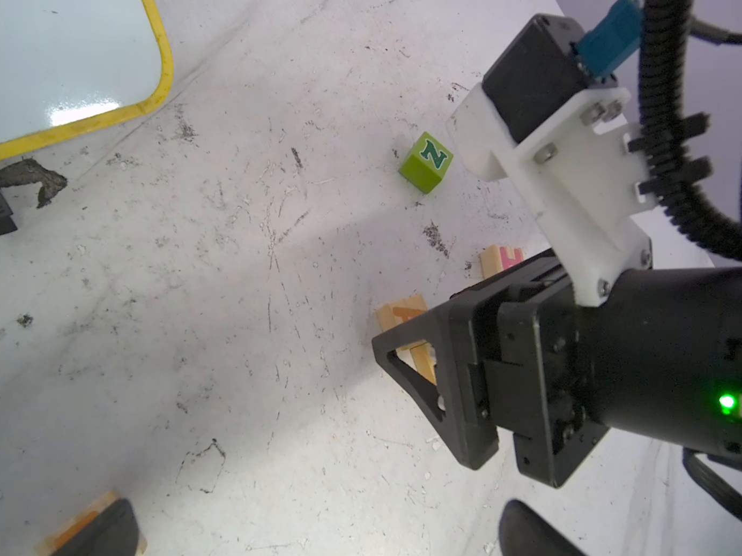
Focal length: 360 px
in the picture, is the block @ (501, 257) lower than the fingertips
No.
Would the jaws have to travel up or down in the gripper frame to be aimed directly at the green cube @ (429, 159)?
For pointing at the green cube @ (429, 159), the required vertical shift in the gripper's frame is up.
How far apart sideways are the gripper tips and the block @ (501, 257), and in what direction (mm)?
The sideways correction needed to align the end effector with the block @ (501, 257) is 135mm to the right.
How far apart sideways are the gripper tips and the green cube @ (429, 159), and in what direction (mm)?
The sideways correction needed to align the end effector with the green cube @ (429, 159) is 80mm to the right.
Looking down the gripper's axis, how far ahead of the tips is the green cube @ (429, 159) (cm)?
The remaining forward travel before the fingers are even with the green cube @ (429, 159) is 22.9cm.
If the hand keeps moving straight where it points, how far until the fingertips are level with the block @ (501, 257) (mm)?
Looking down the gripper's axis, the fingertips are behind the block @ (501, 257) by 202mm.
